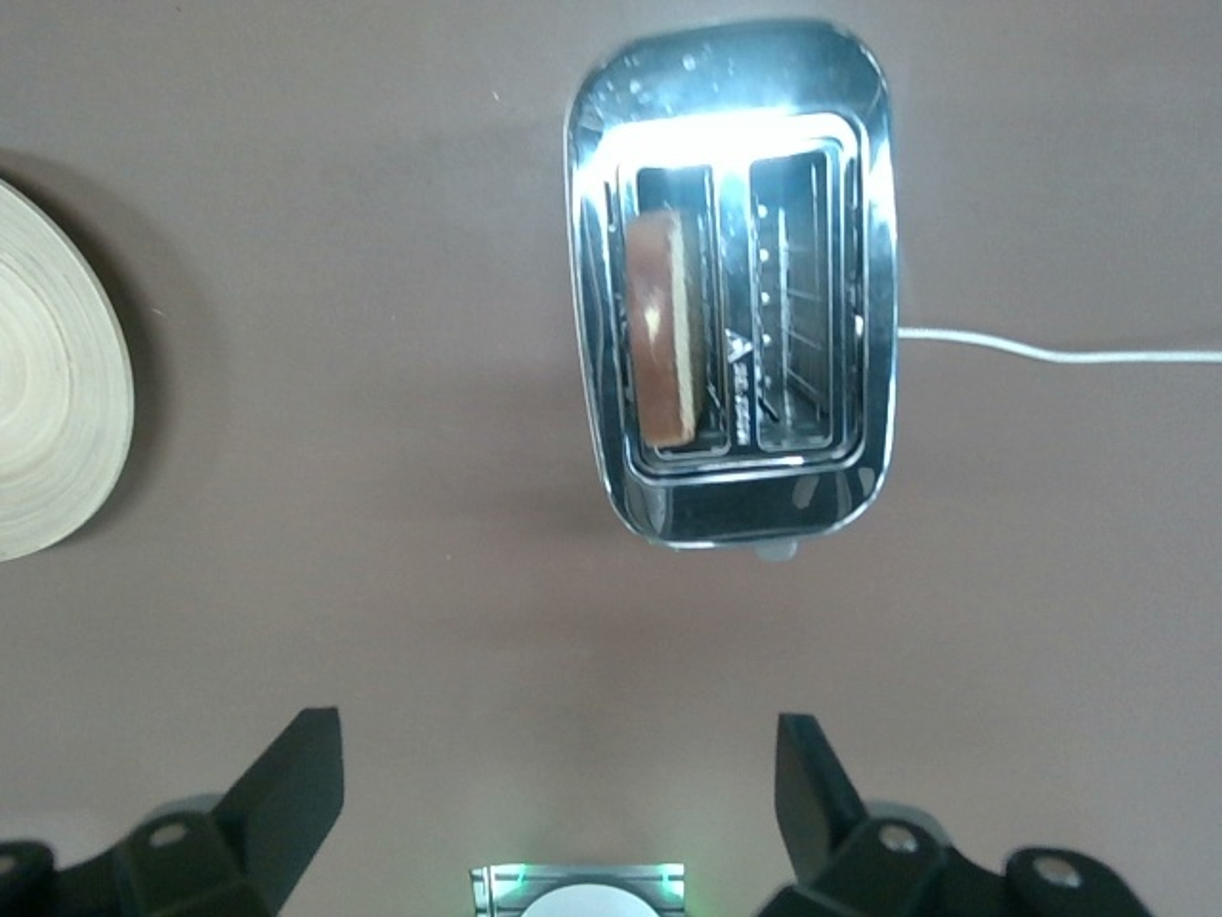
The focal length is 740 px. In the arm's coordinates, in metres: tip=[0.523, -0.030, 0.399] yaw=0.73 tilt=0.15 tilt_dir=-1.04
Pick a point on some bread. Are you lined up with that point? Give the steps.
Bread: at (663, 239)
Going straight down, the gripper lands at: (602, 465)
Offset right in the picture ~ 0.029 m
Offset up in the picture ~ 0.110 m
Picture right, in the arm's axes = (cos(yaw), sin(yaw)) = (cos(0.73), sin(0.73)) = (0.745, 0.667)
Picture up, in the arm's axes = (-sin(yaw), cos(yaw)) = (-0.667, 0.745)
Move = offset right * picture right + offset up * picture up = 0.029 * (0.745, 0.667) + 0.110 * (-0.667, 0.745) = (-0.052, 0.101) m
New position = tip + move = (0.523, -0.030) + (-0.052, 0.101) = (0.471, 0.071) m
Length of the move = sqrt((-0.052)**2 + 0.101**2) = 0.114 m
Lined up (within 0.02 m)? 0.114 >= 0.02, so no
